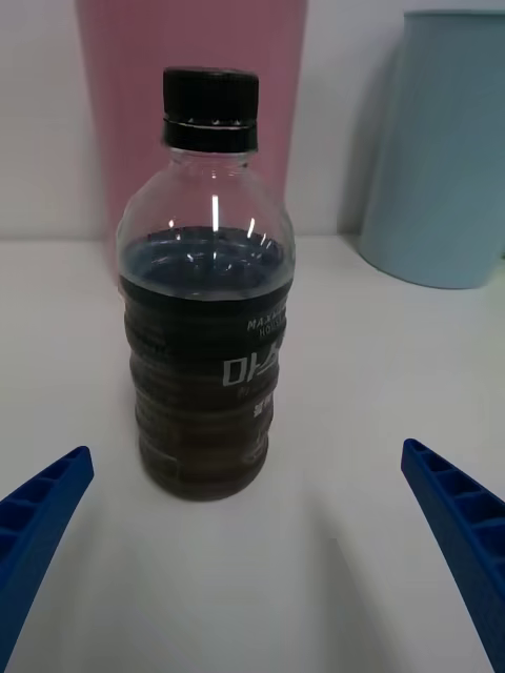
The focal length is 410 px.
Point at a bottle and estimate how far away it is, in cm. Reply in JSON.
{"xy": [205, 304], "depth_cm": 13.7}
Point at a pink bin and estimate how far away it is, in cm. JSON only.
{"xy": [128, 84], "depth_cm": 24.8}
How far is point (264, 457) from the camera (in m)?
0.222
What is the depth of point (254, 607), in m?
0.163
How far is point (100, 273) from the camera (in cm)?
40.2
